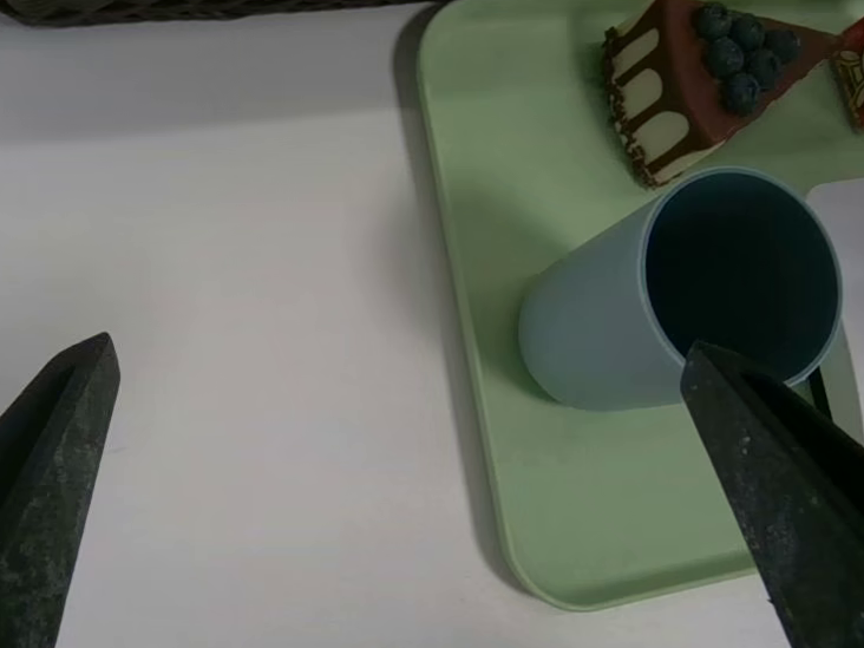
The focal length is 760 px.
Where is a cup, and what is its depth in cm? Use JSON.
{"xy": [709, 270], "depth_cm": 28.3}
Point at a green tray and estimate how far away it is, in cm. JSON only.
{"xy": [615, 518], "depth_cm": 32.6}
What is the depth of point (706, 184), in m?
0.239
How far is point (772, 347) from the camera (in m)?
0.253
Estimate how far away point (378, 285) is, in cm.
32.3
